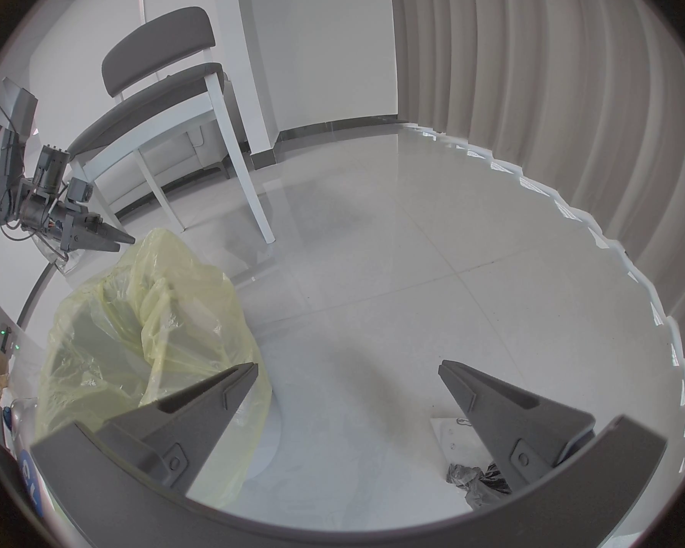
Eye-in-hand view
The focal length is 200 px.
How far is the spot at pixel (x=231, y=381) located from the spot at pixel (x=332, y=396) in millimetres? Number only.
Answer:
242
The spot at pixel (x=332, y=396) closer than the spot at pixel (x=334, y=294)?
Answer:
Yes
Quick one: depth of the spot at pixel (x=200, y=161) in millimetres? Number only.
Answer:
876
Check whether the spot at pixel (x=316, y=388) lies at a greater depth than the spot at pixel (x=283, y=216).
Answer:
No
